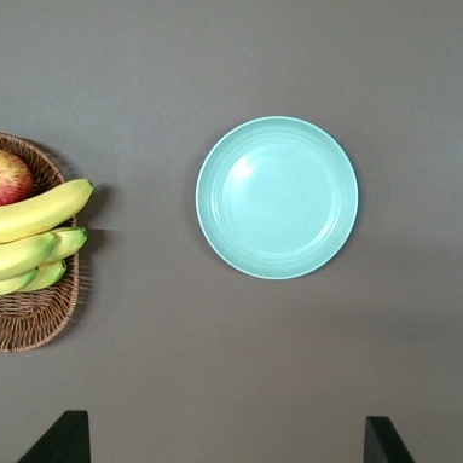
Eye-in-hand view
Query: is the mint-green plate seen at <277, 197> thinner than 9cm across
Result: no
Query: Give the depth of the wicker basket seen at <5, 320> relative to the camera.
Result: Around 62.9cm.
